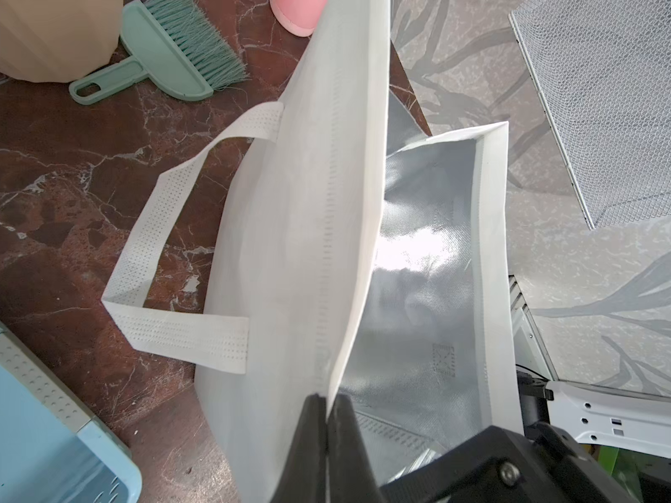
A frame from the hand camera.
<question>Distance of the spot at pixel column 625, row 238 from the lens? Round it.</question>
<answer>54 cm.</answer>
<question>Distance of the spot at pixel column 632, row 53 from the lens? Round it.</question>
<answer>43 cm.</answer>
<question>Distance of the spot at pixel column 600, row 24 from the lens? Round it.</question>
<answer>44 cm.</answer>
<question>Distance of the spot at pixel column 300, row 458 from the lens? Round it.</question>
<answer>7 cm.</answer>
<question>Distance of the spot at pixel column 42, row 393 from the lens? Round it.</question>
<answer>18 cm.</answer>
